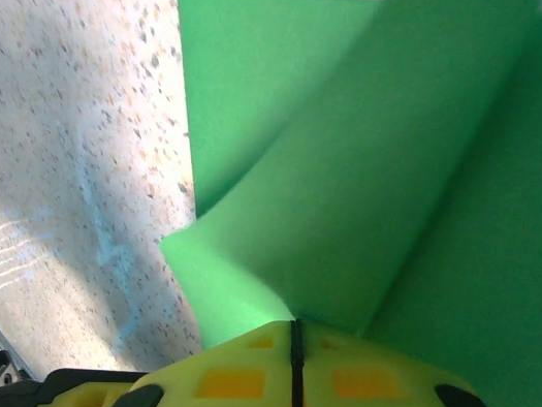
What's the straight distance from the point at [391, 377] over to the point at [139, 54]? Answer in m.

Approx. 0.099 m.

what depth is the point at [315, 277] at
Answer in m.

Approx. 0.088 m.

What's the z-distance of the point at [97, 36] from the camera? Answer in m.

Approx. 0.122 m.

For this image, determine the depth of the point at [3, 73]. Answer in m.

Approx. 0.191 m.

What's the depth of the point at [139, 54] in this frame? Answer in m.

Approx. 0.110 m.

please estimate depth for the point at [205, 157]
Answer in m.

Approx. 0.105 m.

